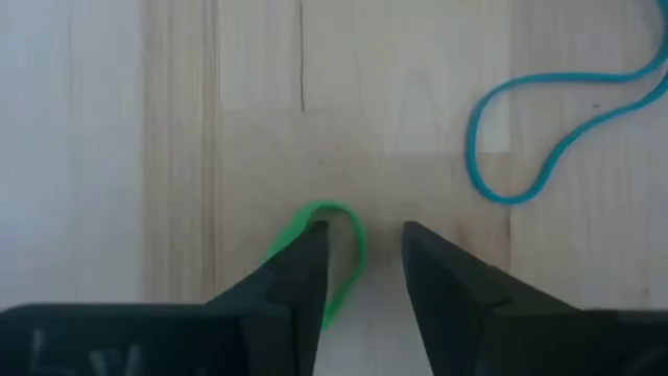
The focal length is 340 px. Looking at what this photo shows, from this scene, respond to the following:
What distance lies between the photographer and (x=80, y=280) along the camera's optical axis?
0.339 feet

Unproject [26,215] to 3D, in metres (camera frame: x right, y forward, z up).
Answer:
(-0.093, 0.102, -0.008)

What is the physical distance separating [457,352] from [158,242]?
3.46 inches

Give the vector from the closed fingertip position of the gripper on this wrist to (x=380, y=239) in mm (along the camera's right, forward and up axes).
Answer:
(4, -3, 3)

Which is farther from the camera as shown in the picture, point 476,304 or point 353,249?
point 353,249

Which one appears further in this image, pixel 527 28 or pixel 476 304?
pixel 527 28

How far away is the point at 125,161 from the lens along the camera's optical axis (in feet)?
0.337

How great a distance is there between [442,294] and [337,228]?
3.8 centimetres

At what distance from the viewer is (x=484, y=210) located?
0.350 ft

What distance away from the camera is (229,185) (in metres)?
0.104

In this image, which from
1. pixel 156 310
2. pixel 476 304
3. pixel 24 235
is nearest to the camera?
pixel 156 310

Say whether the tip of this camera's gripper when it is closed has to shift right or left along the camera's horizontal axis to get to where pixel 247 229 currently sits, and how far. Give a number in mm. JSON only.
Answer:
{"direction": "left", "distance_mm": 37}

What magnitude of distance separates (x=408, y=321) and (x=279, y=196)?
56 millimetres

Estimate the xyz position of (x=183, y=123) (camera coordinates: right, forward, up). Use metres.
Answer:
(-0.046, 0.103, 0.020)

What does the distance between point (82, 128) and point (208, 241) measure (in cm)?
5.1

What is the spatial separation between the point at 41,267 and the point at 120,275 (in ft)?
0.078

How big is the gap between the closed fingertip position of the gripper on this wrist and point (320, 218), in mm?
18

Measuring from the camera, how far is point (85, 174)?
102mm

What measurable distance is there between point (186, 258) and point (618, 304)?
0.138 metres

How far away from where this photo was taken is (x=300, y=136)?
104 mm

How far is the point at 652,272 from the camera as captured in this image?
4.30 inches

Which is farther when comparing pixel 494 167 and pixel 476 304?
pixel 494 167

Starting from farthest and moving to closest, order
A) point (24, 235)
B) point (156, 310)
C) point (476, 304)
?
point (24, 235) → point (476, 304) → point (156, 310)

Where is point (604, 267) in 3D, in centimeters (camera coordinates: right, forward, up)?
(8.7, 10.9, -2.5)

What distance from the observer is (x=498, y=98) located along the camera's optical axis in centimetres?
10.6

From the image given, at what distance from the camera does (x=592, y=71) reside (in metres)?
0.107

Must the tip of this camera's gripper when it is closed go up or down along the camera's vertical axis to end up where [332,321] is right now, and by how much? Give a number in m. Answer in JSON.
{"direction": "down", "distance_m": 0.023}
